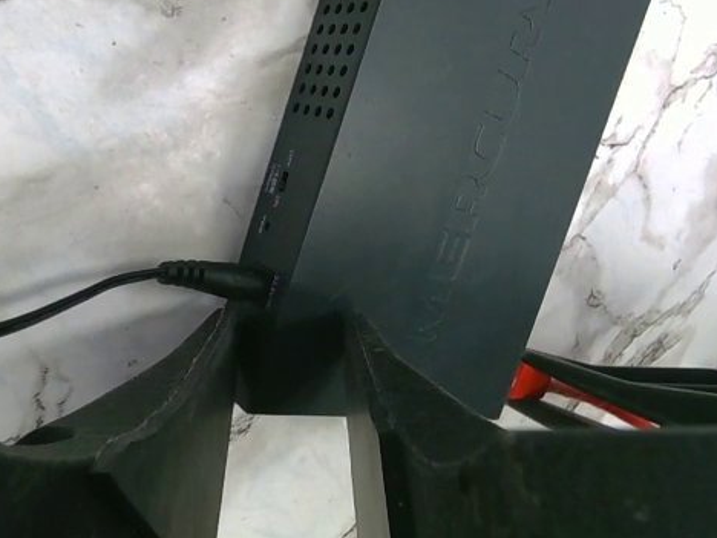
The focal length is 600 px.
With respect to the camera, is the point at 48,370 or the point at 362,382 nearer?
the point at 362,382

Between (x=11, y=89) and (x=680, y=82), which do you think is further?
(x=680, y=82)

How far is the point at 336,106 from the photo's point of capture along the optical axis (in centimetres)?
13.8

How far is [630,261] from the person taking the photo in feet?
0.925

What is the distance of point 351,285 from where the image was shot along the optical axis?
15.1 cm

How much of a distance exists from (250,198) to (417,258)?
46 mm

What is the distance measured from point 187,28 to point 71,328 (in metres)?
0.074

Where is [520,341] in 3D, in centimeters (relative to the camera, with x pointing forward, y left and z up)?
(19.4, -5.1, -2.3)

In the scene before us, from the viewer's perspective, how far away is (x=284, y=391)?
148mm

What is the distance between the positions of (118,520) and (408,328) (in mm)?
115

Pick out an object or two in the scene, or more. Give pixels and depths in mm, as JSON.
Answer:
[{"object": "switch", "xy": [468, 124], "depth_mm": 157}]

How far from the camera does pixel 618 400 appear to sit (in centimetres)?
20.4

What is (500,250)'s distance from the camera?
0.581ft

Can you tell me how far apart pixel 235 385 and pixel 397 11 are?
9.1 cm

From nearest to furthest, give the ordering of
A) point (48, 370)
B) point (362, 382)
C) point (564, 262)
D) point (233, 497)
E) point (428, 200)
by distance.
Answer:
point (362, 382), point (48, 370), point (428, 200), point (233, 497), point (564, 262)

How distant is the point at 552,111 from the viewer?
6.82 inches

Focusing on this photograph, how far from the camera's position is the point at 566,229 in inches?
7.52

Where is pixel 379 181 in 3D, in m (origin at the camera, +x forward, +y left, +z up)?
(0.147, -0.005, 0.021)
